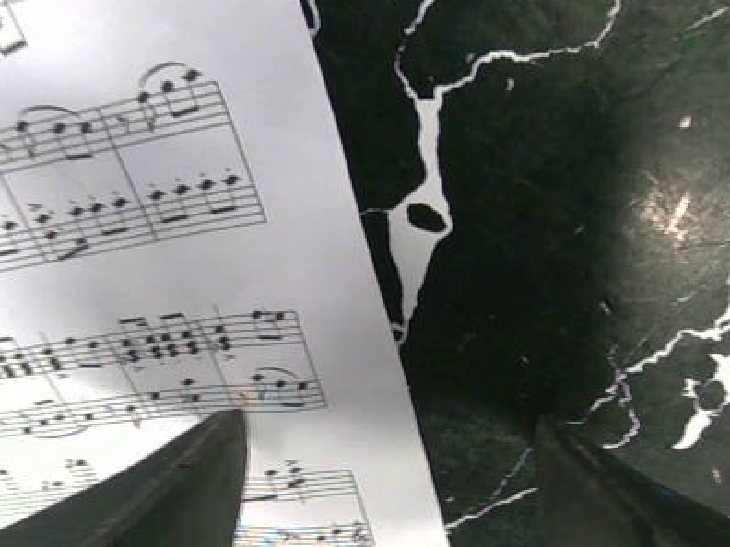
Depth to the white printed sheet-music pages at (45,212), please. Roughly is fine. About 13 cm
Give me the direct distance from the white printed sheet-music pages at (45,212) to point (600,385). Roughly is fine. About 11 cm
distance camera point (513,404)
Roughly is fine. About 14 cm
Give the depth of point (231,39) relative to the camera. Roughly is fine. About 12 cm
